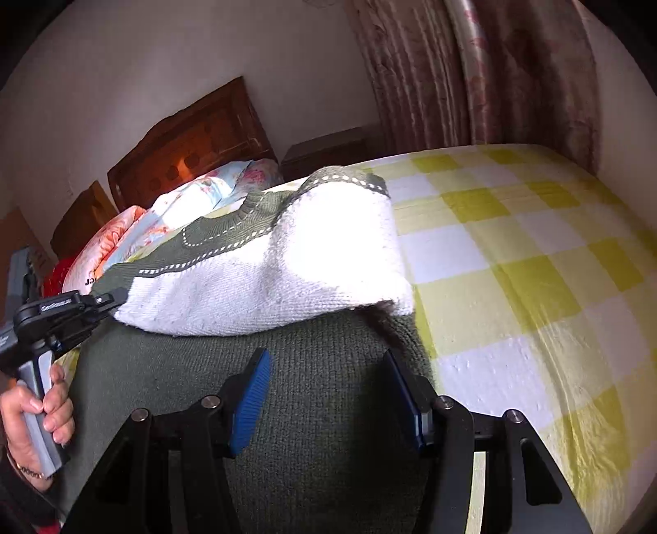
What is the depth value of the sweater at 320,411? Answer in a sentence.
I'd estimate 11.7 cm.
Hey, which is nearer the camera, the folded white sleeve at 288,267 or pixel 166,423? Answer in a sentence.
Pixel 166,423 is closer to the camera.
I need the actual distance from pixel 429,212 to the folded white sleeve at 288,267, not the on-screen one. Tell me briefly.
approx 14.0 cm
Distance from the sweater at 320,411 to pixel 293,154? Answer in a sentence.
They're about 147.8 cm apart.
